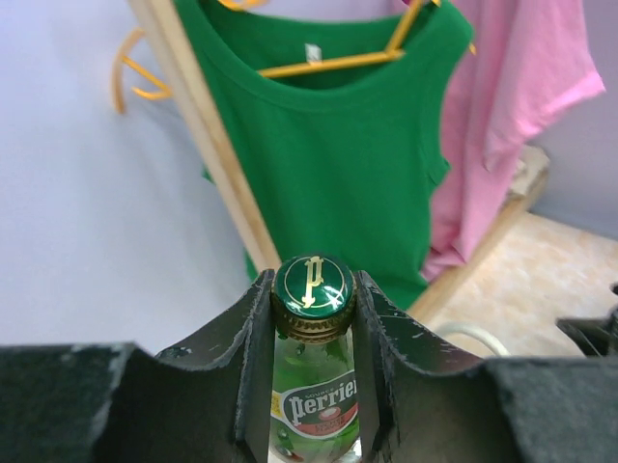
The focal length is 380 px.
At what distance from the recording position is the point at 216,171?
0.383 metres

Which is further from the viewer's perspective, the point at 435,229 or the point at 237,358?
the point at 435,229

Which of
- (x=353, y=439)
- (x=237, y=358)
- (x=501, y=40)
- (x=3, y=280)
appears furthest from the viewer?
(x=3, y=280)

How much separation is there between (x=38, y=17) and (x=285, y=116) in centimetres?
25.6

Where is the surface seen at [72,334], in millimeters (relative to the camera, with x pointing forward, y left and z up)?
(504, 326, -138)

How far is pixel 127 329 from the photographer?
0.557 metres

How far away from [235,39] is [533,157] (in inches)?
22.01

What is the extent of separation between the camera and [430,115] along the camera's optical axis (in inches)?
14.89

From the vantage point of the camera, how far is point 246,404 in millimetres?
74

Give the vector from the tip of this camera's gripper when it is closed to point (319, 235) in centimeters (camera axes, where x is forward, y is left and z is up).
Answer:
(35.5, -0.6, 1.4)

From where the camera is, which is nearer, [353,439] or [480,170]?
[353,439]

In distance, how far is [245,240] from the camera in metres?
0.457

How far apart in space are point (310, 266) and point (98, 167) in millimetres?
424

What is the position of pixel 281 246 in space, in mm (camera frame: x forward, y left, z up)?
(514, 44, -20)

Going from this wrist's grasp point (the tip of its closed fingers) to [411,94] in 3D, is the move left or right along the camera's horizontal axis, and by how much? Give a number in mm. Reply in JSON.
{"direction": "right", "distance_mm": 93}

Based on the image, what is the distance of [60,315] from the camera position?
485 mm

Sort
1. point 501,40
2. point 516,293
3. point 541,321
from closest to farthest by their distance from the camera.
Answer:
point 501,40
point 541,321
point 516,293

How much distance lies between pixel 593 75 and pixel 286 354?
427mm

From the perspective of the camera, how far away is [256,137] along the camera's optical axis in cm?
41.5

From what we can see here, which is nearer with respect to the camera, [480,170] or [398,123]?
[398,123]

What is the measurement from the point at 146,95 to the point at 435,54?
1.075 ft

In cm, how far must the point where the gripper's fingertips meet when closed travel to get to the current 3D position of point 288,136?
28.8

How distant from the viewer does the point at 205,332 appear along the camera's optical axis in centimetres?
8.9

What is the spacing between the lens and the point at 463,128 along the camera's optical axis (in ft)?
1.530

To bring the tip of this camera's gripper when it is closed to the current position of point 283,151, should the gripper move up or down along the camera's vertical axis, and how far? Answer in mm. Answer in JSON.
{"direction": "up", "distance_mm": 108}

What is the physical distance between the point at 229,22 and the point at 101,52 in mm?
158

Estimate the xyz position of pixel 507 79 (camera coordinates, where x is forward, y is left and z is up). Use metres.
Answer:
(0.375, -0.194, 0.153)
